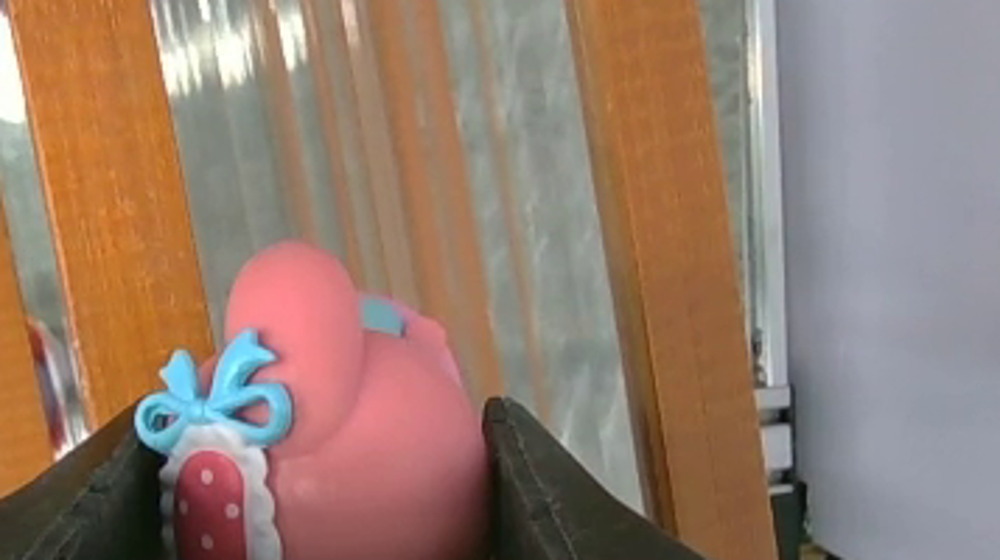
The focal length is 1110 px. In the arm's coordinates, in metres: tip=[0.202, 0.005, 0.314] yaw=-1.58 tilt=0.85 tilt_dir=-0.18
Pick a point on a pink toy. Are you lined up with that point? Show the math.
Pink toy: pixel (326, 477)
Spot straight below the gripper: (329, 425)
Offset right in the image ≈ -0.004 m
Offset up in the image ≈ -0.001 m
Image right, in the arm's axes = (cos(yaw), sin(yaw)) = (cos(-1.58), sin(-1.58)) = (-0.009, -1.000)
Image up, in the arm's axes = (-sin(yaw), cos(yaw)) = (1.000, -0.009)
Move = offset right × image right + offset up × image up = -0.004 × (-0.009, -1.000) + (-0.001) × (1.000, -0.009) = (-0.001, 0.004) m
Target = tip + move = (0.202, 0.005) + (-0.001, 0.004) = (0.201, 0.009) m
Length of the move = √((-0.001)² + 0.004²) = 0.004 m
Lined up (within 0.02 m)? 0.004 < 0.02, so yes
